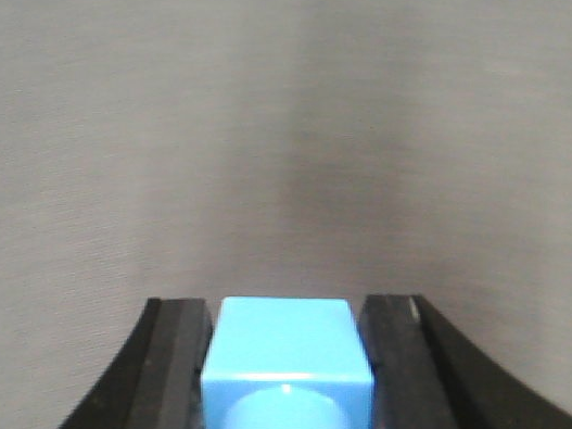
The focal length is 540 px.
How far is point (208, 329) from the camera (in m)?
0.101
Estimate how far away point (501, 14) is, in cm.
25.8
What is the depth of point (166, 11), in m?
0.266
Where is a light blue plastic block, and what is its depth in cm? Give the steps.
Location: (287, 377)
Edge pixels: (202, 375), (372, 386)
Span in pixels = sqrt((372 - 202)^2 + (386 - 375)^2) = 170 px
Real span: about 2.8 cm
Distance = focal length * real span / span in pixels = 540 * 2.8 / 170 = 8.9 cm
